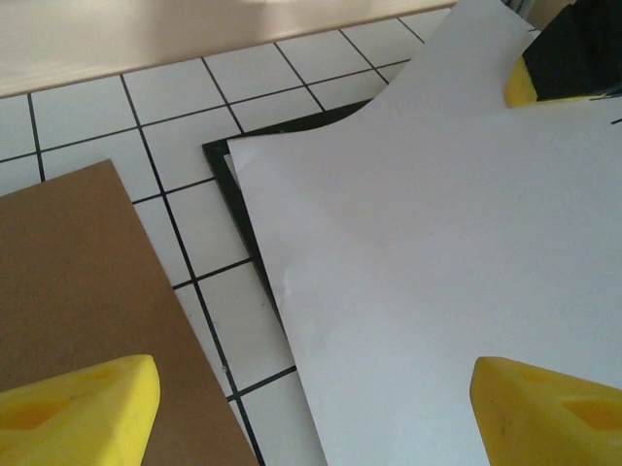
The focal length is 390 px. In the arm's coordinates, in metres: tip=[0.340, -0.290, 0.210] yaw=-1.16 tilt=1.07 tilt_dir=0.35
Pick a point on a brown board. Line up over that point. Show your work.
Brown board: pixel (87, 296)
Spot straight below the gripper: (284, 454)
Gap right in the picture ≈ -0.161 m
Gap up in the picture ≈ 0.108 m
Picture right, in the arm's axes = (cos(yaw), sin(yaw)) = (cos(-1.16), sin(-1.16)) = (0.399, -0.917)
Picture up, in the arm's axes = (-sin(yaw), cos(yaw)) = (0.917, 0.399)
Move = gap right * picture right + gap up * picture up = -0.161 * (0.399, -0.917) + 0.108 * (0.917, 0.399) = (0.035, 0.191) m
New position = tip + move = (0.340, -0.290) + (0.035, 0.191) = (0.375, -0.099) m
Distance to move = sqrt(0.035^2 + 0.191^2) = 0.194 m
Lined up already (within 0.02 m)? 0.194 >= 0.02, so no
